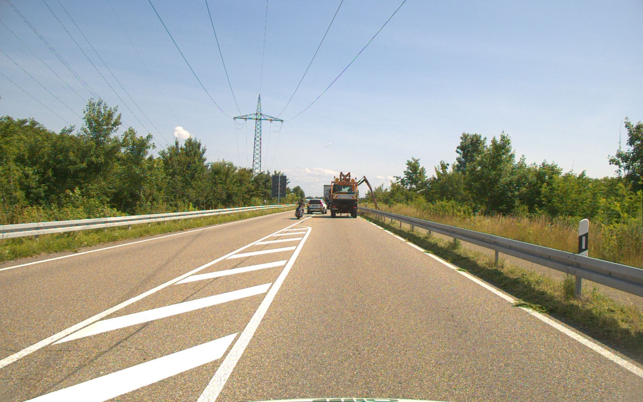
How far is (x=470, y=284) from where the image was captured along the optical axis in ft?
32.3

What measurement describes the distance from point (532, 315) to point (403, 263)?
5.80 metres

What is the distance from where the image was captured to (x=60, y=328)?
6.26 metres

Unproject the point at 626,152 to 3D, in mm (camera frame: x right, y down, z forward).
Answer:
(15804, -2284, 28545)

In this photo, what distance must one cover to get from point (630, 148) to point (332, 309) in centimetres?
2669

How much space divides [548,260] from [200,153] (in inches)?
1947

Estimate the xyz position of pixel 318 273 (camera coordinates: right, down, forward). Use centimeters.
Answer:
(-16, 149, 1108)

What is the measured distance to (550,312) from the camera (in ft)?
24.7

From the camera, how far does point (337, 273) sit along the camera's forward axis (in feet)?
36.4

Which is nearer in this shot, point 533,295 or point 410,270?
point 533,295

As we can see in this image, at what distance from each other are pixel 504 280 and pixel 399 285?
2.06 meters

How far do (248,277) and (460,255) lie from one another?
6.06m

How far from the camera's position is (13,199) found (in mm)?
24933

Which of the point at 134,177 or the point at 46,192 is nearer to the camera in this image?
the point at 46,192

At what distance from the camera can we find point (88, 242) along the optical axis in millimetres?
15843

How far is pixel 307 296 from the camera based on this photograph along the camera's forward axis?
8.50 meters

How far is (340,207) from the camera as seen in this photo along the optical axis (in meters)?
46.1

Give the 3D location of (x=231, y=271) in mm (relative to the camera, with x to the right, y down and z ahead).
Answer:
(-2004, 1466, 11354)

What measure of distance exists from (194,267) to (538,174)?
31.2 meters

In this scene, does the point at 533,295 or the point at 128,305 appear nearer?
the point at 128,305

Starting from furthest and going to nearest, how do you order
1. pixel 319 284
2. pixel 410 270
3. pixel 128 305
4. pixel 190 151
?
pixel 190 151 → pixel 410 270 → pixel 319 284 → pixel 128 305

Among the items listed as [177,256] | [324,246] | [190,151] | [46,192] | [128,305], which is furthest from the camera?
[190,151]

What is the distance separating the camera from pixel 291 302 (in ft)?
26.8
